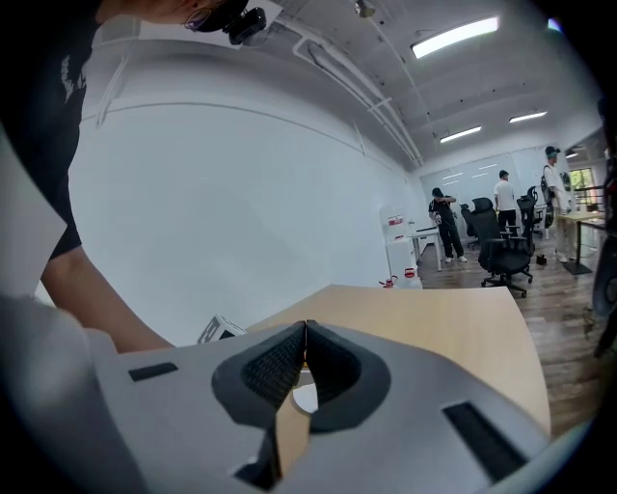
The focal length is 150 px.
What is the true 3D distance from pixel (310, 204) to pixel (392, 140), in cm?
379.3 cm

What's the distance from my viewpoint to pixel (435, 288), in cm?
157.5 cm

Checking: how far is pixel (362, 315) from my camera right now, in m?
0.544 m

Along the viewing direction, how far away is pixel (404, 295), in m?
0.592 m

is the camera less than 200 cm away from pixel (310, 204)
yes

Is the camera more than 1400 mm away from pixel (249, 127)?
no

